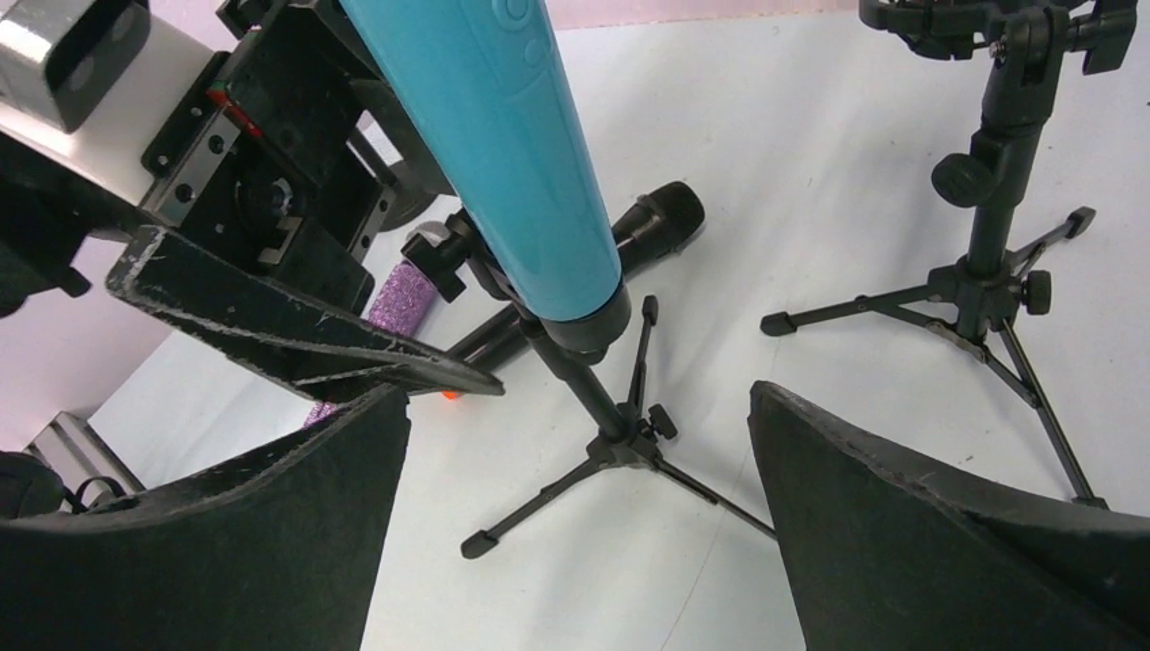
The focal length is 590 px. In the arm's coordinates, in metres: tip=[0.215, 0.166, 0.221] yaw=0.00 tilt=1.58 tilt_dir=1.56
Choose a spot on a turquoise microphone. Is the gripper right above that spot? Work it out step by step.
Turquoise microphone: pixel (465, 53)
Spot straight below the gripper: (737, 605)
Gap right in the picture ~ 0.013 m, ignoring height (the point only appears left of the landing spot because of the viewpoint)
Gap up in the picture ~ 0.017 m
Picture right, in the arm's axes = (cos(yaw), sin(yaw)) = (cos(0.00), sin(0.00)) = (1.000, 0.000)
Picture up, in the arm's axes = (-sin(yaw), cos(yaw)) = (0.000, 1.000)
Move = gap right * picture right + gap up * picture up = 0.013 * (1.000, 0.000) + 0.017 * (0.000, 1.000) = (0.013, 0.017) m
Target = tip + move = (0.215, 0.166) + (0.013, 0.017) = (0.228, 0.183) m
Distance to move = sqrt(0.013**2 + 0.017**2) = 0.021 m
Lined up (within 0.02 m)? 0.021 >= 0.02, so no
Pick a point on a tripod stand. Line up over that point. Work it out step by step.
Tripod stand: pixel (992, 284)
Spot straight below the gripper: (737, 605)
Gap right in the picture ~ 0.153 m
Gap up in the picture ~ 0.109 m
Picture right, in the arm's axes = (cos(yaw), sin(yaw)) = (cos(0.00), sin(0.00)) = (1.000, 0.000)
Picture up, in the arm's axes = (-sin(yaw), cos(yaw)) = (0.000, 1.000)
Move = gap right * picture right + gap up * picture up = 0.153 * (1.000, 0.000) + 0.109 * (0.000, 1.000) = (0.153, 0.109) m
Target = tip + move = (0.215, 0.166) + (0.153, 0.109) = (0.368, 0.275) m
Distance to move = sqrt(0.153**2 + 0.109**2) = 0.188 m
Lined up before moving (within 0.02 m)? 0.188 >= 0.02, so no
